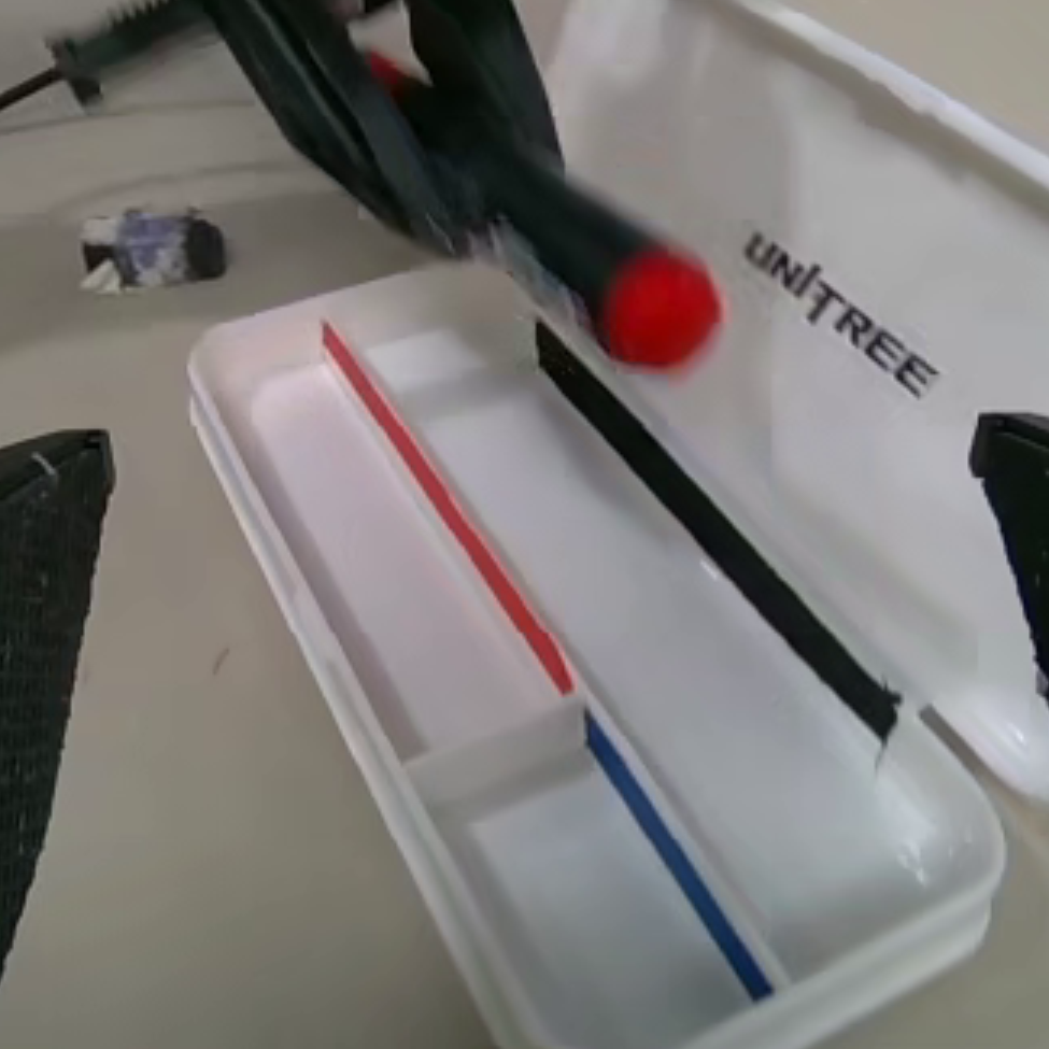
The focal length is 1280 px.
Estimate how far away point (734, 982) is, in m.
0.20
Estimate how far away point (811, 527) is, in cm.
25.1
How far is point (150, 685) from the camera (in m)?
0.25
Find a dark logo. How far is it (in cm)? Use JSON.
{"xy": [802, 279], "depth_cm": 25.4}
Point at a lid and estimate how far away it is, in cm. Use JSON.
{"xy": [924, 275], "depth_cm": 22.9}
